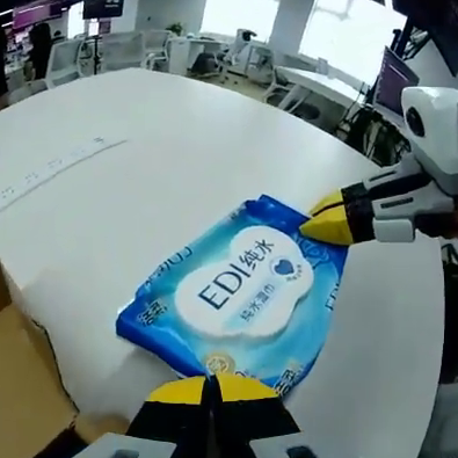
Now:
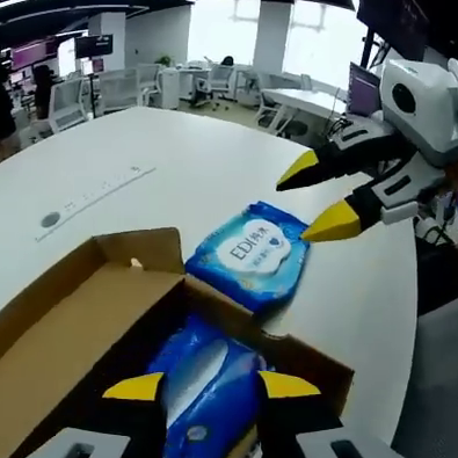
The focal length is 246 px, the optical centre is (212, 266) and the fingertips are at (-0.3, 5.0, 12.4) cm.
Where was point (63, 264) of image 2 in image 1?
out of view
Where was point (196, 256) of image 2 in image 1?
[136, 305]
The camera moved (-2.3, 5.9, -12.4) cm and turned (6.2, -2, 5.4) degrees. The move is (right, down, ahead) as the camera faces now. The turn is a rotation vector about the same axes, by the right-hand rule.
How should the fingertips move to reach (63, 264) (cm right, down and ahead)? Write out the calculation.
Match in image 1: out of view, so can't triangulate
Estimated depth ≈ 24.8 cm
Right of the camera ≈ -17.4 cm
Down from the camera ≈ -0.2 cm
Offset = (right, down, depth) − fingertips = (-17.4, -0.2, 24.8) − (-0.3, 5.0, 12.4) = (-17.1, -5.2, 12.4) cm
Between the fingers? no
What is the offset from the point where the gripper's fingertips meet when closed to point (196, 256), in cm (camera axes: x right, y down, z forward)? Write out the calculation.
Match in image 1: (136, 305)
Lens distortion: small
Corrected for the turn = (136, 305) rotated by (-6.2, 2, -5.4) degrees = (149, 339)
Disparity in y = 339 − 256 = 83 px
Pixels from centre = 339 − 266 = 73 px
Depth = (focal length × move down − pixels from centre × move ahead) ÷ disparity = (246 × 5.9 − 73 × (-12.4)) ÷ 83 = (1451.4 − (-905.2)) ÷ 83 = 2356.6 ÷ 83 = 28.4 cm
Right of the camera = (x − centre x) × depth ÷ focal length = (196 − 212) × 28.4 ÷ 246 = -1.8 cm
Down from the camera = (y − centre y) × depth ÷ focal length = (256 − 266) × 28.4 ÷ 246 = -1.2 cm
Offset = (right, down, depth) − fingertips = (-1.8, -1.2, 28.4) − (-0.3, 5.0, 12.4) = (-1.5, -6.2, 16.0) cm
Between the fingers? no
